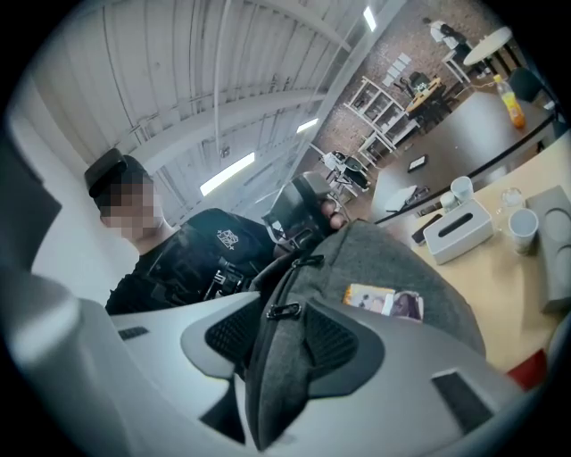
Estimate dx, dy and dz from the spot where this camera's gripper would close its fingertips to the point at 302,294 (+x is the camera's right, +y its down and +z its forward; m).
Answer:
(0.022, 0.009, 0.008)

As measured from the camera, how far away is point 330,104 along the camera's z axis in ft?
9.957

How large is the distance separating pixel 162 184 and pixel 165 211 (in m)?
0.576

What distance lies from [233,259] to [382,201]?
96.1 centimetres

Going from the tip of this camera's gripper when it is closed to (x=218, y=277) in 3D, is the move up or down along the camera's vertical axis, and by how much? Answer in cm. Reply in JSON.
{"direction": "down", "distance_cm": 4.9}

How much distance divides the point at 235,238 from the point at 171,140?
162.7 cm

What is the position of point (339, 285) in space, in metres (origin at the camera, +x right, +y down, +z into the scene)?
(0.052, 0.056, 0.117)

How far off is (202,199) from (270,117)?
2.334 meters

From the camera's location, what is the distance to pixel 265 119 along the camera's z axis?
2.408 meters

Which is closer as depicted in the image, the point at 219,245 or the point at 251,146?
the point at 219,245

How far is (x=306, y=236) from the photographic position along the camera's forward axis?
7.89 inches

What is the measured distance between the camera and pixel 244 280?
0.270m

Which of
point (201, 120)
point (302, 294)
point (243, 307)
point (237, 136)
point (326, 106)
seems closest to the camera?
point (243, 307)

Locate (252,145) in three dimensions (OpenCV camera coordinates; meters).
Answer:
(-0.738, -1.863, 2.743)

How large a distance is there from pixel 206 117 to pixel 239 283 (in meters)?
2.006

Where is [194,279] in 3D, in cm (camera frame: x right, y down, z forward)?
(-17.7, 10.3, 22.2)

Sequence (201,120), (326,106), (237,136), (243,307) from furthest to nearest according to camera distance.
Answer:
(326,106), (237,136), (201,120), (243,307)

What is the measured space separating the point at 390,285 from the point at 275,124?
3667 mm

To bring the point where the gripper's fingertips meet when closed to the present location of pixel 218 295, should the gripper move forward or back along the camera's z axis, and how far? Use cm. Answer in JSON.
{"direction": "forward", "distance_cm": 11.8}

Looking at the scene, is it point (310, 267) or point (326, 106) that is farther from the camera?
point (326, 106)

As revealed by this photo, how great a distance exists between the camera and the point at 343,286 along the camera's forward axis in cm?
11.5

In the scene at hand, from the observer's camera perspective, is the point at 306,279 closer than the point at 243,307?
No

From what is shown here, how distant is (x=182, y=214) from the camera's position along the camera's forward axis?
7.697 feet

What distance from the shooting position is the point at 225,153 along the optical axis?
5.498 feet

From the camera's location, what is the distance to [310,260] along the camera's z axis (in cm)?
13.3

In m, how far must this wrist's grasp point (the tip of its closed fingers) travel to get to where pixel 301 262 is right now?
0.040

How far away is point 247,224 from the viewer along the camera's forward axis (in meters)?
0.385
